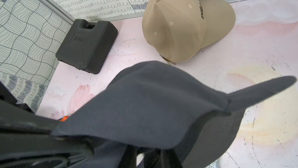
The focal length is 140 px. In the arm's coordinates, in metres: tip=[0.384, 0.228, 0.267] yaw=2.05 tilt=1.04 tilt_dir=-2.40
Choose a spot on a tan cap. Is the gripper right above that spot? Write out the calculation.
Tan cap: pixel (183, 26)
Going straight down, the gripper lands at: (194, 149)
Offset right in the image ≈ 0.026 m (measured in the arm's xy plane; from this camera angle, the point appears left of the landing spot)
Offset up in the image ≈ 0.232 m
Image right, in the arm's axes = (cos(yaw), sin(yaw)) = (cos(2.05), sin(2.05)) = (-0.461, 0.887)
Image up, in the arm's axes = (-sin(yaw), cos(yaw)) = (-0.887, -0.461)
Move = offset right × image right + offset up × image up = 0.026 × (-0.461, 0.887) + 0.232 × (-0.887, -0.461) = (-0.218, -0.084) m
New position = tip + move = (0.384, 0.228) + (-0.218, -0.084) = (0.166, 0.144) m
Distance to move = √((-0.218)² + (-0.084)²) = 0.234 m
Lined up (within 0.02 m)? 0.234 ≥ 0.02, so no
